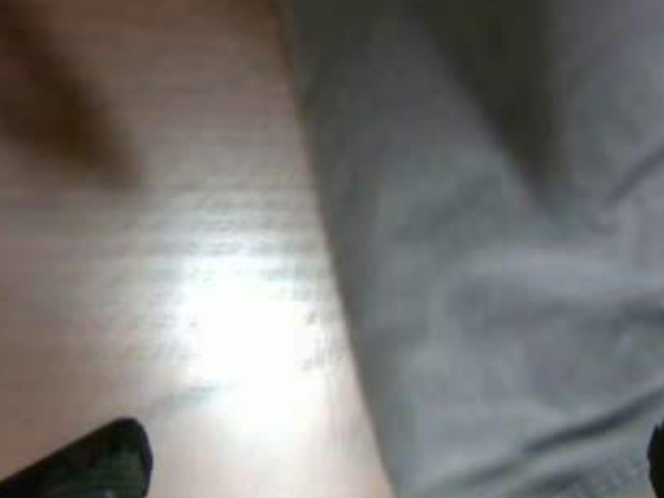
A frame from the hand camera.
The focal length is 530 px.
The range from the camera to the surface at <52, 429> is 0.157 m.
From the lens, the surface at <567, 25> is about 0.135 m away.
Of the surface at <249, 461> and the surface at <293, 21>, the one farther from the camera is the surface at <249, 461>.
